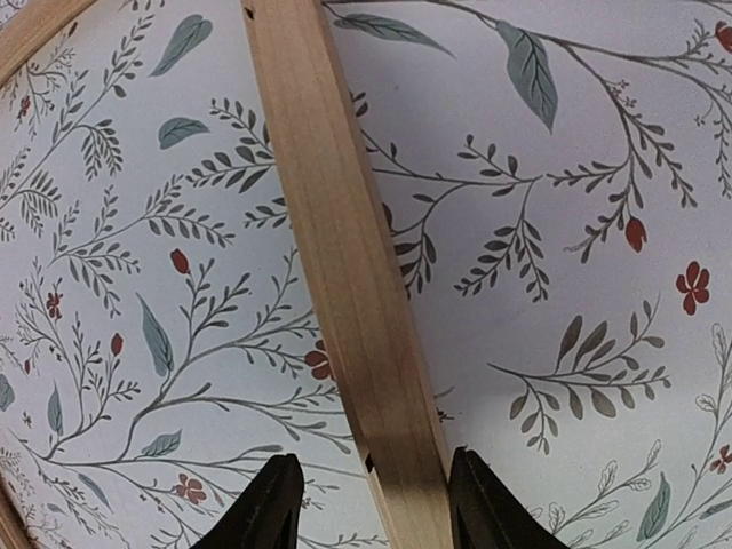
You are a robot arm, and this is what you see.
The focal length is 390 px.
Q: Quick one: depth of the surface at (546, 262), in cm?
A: 10.9 cm
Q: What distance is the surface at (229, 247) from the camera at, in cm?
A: 12.5 cm
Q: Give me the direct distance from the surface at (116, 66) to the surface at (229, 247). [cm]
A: 10.4 cm
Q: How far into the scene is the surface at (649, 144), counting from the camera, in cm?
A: 10.1 cm
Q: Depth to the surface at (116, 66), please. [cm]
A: 13.0 cm
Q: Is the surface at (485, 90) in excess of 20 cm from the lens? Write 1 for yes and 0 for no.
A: 0
